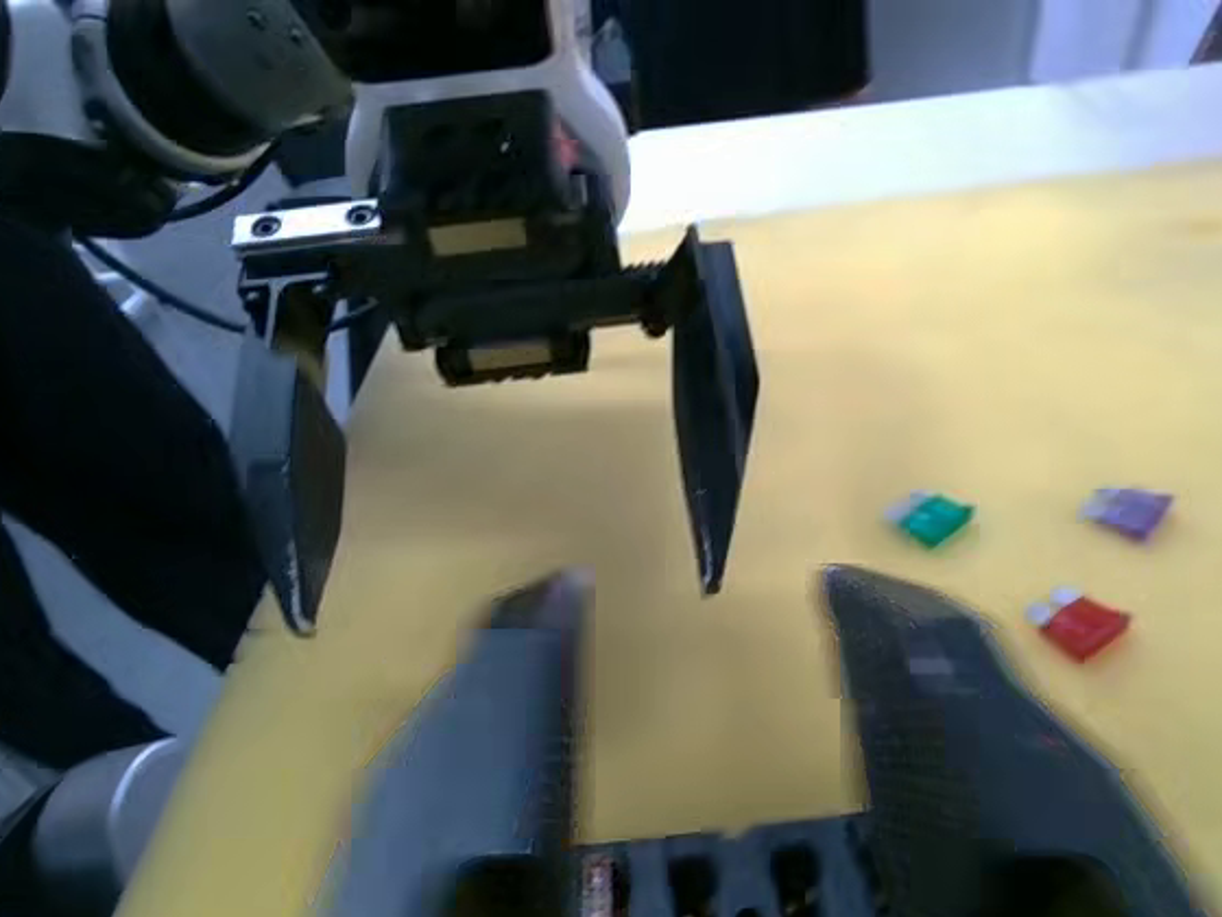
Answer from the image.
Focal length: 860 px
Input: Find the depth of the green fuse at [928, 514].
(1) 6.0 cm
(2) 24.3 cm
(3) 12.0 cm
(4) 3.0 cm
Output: 2
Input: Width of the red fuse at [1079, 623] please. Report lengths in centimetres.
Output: 1.8 cm
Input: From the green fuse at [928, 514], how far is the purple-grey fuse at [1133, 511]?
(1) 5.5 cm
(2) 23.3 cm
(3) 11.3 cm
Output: 1
